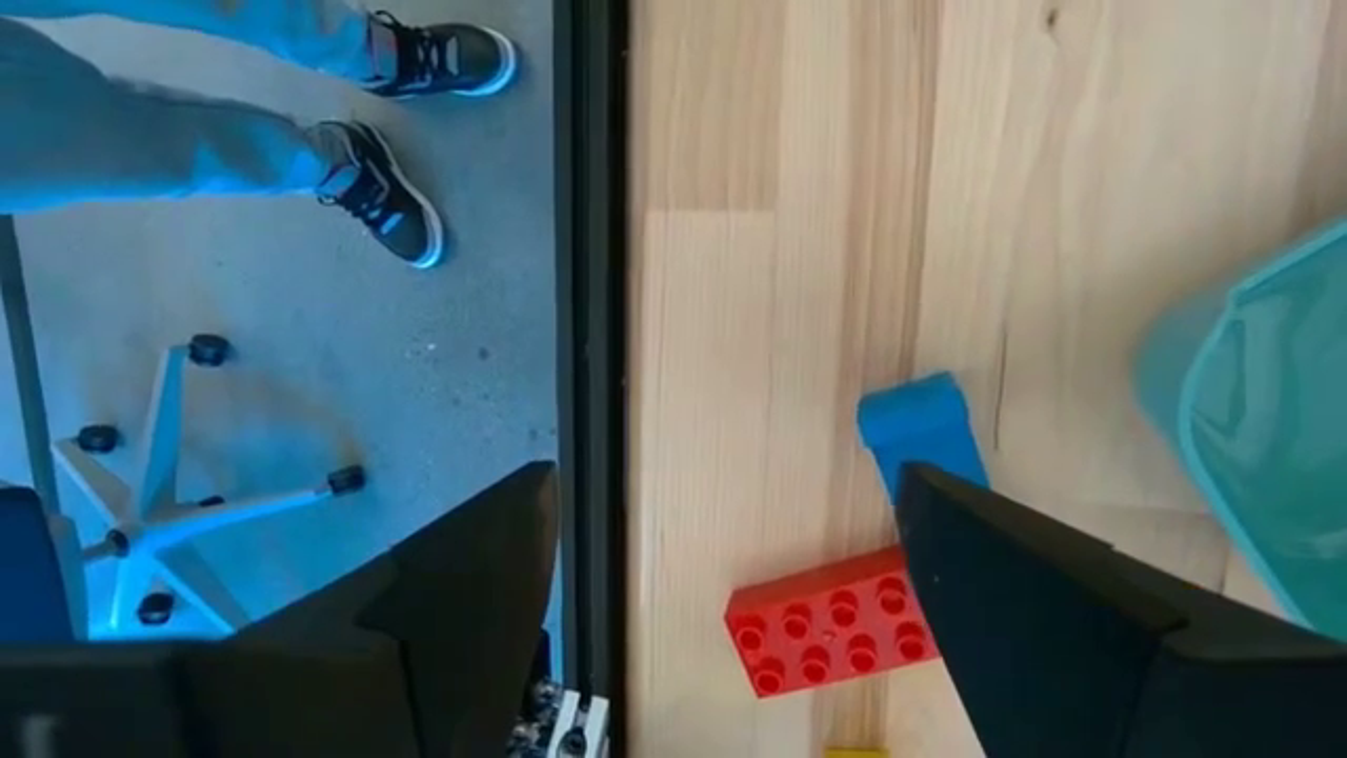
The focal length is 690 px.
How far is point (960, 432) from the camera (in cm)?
20.2
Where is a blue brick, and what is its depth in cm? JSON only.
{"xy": [922, 428], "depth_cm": 20.1}
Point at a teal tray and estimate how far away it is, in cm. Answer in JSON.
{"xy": [1263, 441], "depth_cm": 19.2}
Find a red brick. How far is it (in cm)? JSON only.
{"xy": [830, 624], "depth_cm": 21.9}
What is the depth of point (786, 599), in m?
0.227
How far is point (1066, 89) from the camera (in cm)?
19.2
